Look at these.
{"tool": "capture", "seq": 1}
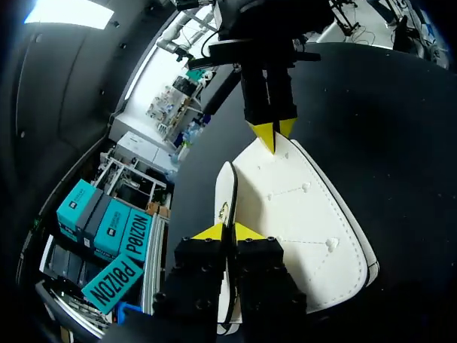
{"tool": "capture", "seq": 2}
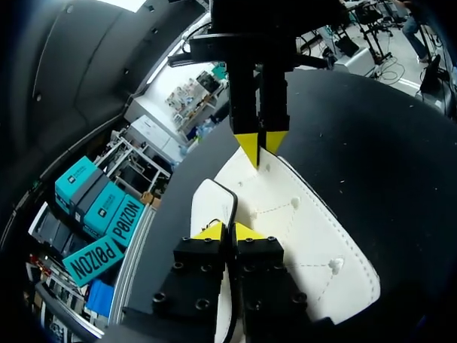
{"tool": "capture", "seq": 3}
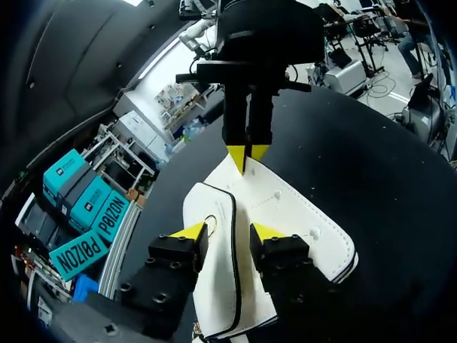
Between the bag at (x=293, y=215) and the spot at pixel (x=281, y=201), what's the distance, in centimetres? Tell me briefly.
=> About 2 cm.
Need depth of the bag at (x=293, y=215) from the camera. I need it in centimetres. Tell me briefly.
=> 11 cm from the camera.
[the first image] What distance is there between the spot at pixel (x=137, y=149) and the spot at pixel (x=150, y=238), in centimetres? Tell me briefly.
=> Estimated: 369 cm.
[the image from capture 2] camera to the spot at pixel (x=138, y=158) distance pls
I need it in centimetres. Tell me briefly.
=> Somewhere near 349 cm.
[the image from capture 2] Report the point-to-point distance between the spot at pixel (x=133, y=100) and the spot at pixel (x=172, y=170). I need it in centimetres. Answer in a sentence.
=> The distance is about 270 cm.
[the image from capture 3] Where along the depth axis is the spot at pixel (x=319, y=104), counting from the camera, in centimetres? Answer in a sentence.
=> Its depth is about 25 cm.
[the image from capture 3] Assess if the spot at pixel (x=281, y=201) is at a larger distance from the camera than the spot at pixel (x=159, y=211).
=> No
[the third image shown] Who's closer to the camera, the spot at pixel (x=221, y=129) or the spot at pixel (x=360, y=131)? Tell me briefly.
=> the spot at pixel (x=360, y=131)
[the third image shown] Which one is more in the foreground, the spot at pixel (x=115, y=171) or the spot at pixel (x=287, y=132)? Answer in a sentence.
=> The spot at pixel (x=287, y=132) sits closer.
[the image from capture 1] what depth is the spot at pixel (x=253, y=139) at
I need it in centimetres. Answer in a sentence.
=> The depth is 31 cm.
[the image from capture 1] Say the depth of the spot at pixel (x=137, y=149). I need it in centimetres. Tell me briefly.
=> 376 cm or so.
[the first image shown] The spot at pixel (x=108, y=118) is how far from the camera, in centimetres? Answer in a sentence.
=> I'd estimate 376 cm.
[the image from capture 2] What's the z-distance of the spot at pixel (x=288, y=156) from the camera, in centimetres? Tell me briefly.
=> Depth: 21 cm.
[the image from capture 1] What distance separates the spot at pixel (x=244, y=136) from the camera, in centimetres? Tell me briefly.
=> Close to 35 cm.
